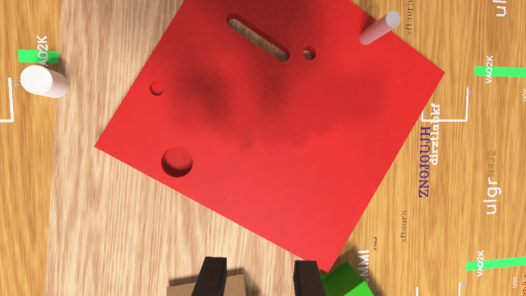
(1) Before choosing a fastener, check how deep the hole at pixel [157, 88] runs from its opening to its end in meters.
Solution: 0.003
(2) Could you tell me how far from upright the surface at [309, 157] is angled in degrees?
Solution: 90
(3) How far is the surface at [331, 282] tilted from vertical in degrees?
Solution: 0
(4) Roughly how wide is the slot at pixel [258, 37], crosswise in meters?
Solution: 0.012
